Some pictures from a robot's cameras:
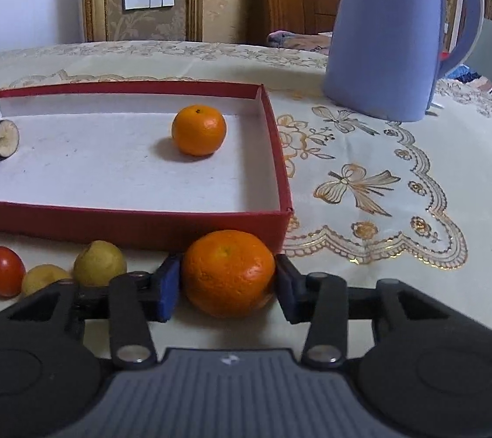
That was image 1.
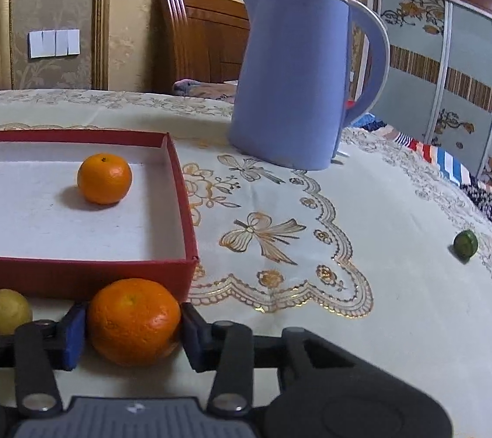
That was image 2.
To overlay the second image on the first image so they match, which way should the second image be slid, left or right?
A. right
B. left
A
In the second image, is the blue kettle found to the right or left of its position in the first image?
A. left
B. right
A
